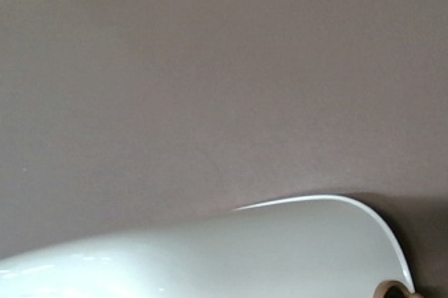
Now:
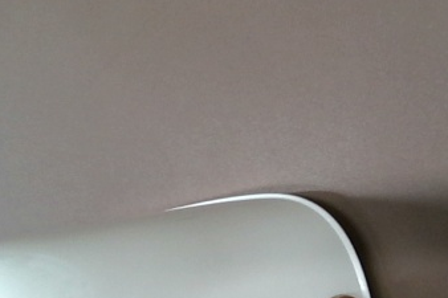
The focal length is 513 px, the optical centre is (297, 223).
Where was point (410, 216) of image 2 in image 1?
[446, 212]
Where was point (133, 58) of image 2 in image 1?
[184, 77]
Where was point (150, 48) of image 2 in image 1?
[201, 68]
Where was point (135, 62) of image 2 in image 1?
[186, 81]
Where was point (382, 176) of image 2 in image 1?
[420, 178]
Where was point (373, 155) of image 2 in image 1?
[411, 160]
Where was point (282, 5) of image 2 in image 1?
[327, 30]
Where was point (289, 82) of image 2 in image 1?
[334, 97]
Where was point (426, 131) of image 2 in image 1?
out of view
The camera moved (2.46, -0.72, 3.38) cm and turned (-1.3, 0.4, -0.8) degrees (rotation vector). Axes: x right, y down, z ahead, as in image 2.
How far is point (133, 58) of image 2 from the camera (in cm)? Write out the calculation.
In image 1: (184, 77)
Lens distortion: small
With the camera's turn undone = (184, 77) rotated by (1.3, -0.4, 0.8) degrees = (182, 62)
Disparity in x = 182 − 133 = 49 px
Pixels from centre = 182 − 297 = -115 px
Depth = (focal length × move right − pixels from centre × move ahead) / disparity = (513 × 2.46 − (-115) × 3.38) / 49 = (1261.98 − (-388.7)) / 49 = 1650.68 / 49 = 33.7 cm
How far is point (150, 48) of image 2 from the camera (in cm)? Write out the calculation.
In image 1: (201, 68)
Lens distortion: small
With the camera's turn undone = (201, 68) rotated by (1.3, -0.4, 0.8) degrees = (199, 54)
Disparity in x = 199 − 150 = 49 px
Pixels from centre = 199 − 297 = -98 px
Depth = (focal length × move right − pixels from centre × move ahead) / disparity = (513 × 2.46 − (-98) × 3.38) / 49 = (1261.98 − (-331.24)) / 49 = 1593.22 / 49 = 32.5 cm
